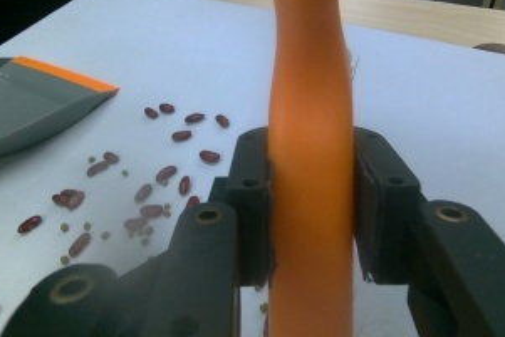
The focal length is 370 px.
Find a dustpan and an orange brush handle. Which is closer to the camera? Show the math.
Dustpan: at (7, 101), depth ≈ 37.7 cm
Orange brush handle: at (311, 131), depth ≈ 8.6 cm
Comparison: 8.6 < 37.7
Closer to the camera: orange brush handle
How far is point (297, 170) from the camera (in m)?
0.09
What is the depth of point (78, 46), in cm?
43.8
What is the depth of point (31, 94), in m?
0.38
